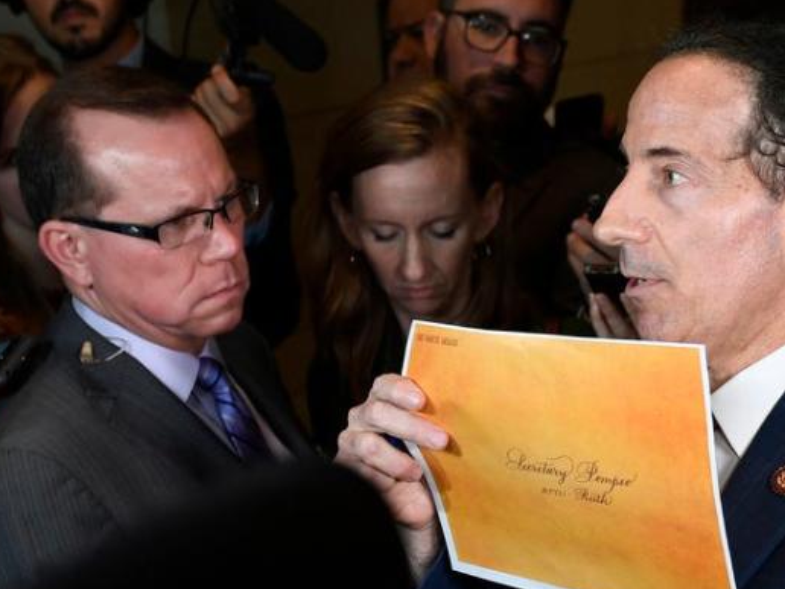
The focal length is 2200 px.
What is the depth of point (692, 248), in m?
1.483
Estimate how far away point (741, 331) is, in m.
1.498
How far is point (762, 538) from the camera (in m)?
1.453
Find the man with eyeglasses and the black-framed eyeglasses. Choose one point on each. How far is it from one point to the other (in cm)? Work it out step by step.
Man with eyeglasses: pixel (120, 338), depth ~ 179.0 cm
Black-framed eyeglasses: pixel (184, 221), depth ~ 176.3 cm
Difference in the image plane ~ 10.9 cm
Depth difference = 179.0 - 176.3 = 2.7 cm
Total distance = sqrt(difference in the image plane**2 + depth difference**2) = sqrt(10.9**2 + 2.7**2) = 11.2 cm
